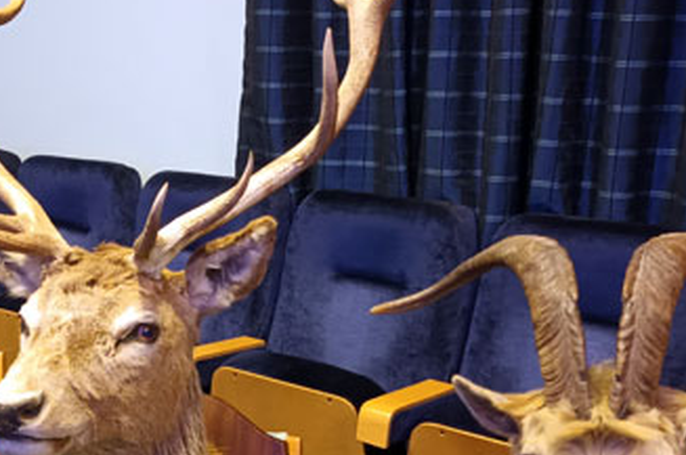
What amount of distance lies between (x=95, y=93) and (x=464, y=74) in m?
1.61

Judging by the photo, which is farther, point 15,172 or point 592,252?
point 15,172

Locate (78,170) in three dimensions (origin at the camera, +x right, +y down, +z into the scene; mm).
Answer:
(-897, -195, 3153)

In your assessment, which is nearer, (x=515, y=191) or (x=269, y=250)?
(x=269, y=250)

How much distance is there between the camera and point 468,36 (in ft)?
8.76

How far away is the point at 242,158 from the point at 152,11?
0.76m

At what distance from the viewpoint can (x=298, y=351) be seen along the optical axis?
258cm

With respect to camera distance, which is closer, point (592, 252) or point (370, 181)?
point (592, 252)

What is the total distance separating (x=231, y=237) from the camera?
115 centimetres

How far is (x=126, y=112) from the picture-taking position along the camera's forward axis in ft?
11.7

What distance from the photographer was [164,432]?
42.8 inches

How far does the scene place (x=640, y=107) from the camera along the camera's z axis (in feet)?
7.94

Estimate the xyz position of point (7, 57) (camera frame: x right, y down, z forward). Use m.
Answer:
(-1.39, -0.71, 3.84)

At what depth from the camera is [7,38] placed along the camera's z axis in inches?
150

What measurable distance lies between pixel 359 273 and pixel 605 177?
0.65m

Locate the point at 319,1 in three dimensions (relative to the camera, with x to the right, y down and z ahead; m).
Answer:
(-0.07, -0.66, 2.83)

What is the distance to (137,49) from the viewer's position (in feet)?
11.5

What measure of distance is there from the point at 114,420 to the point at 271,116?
1.95 m

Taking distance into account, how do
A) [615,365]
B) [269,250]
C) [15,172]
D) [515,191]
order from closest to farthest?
[615,365] → [269,250] → [515,191] → [15,172]

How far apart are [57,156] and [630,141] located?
2112mm

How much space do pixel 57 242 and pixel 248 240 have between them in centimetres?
24

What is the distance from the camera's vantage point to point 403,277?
2430 mm

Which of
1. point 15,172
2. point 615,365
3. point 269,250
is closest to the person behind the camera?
point 615,365
